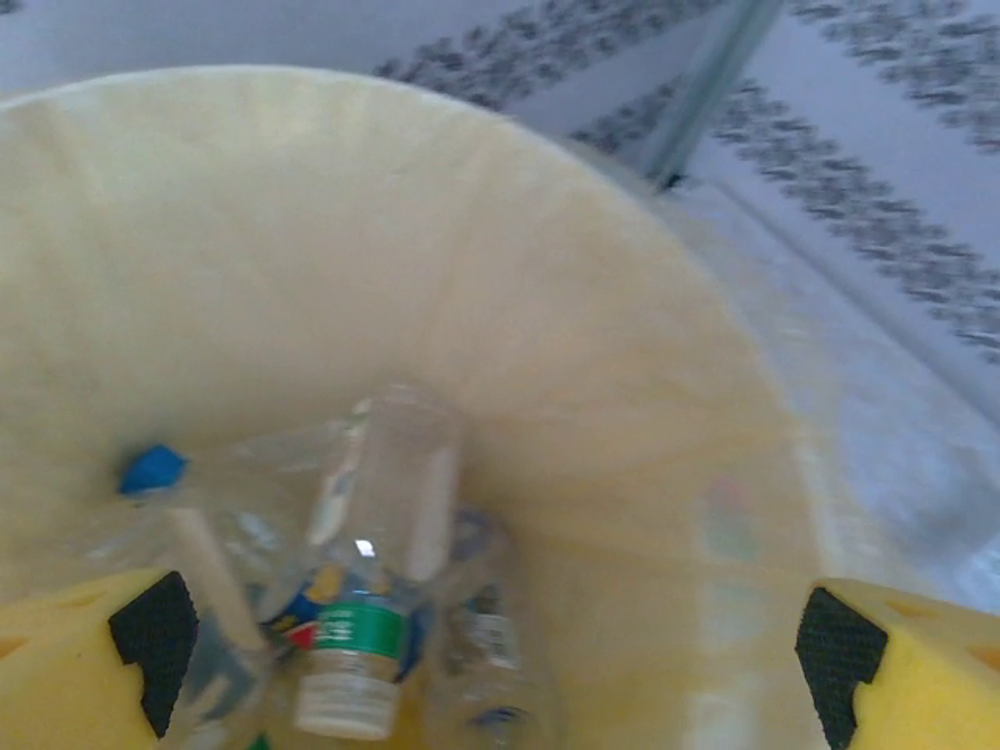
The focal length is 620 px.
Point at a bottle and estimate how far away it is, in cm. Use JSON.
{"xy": [394, 539], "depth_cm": 29.4}
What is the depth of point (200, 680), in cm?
27.6
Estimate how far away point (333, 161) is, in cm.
21.7
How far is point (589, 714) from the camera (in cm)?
22.6
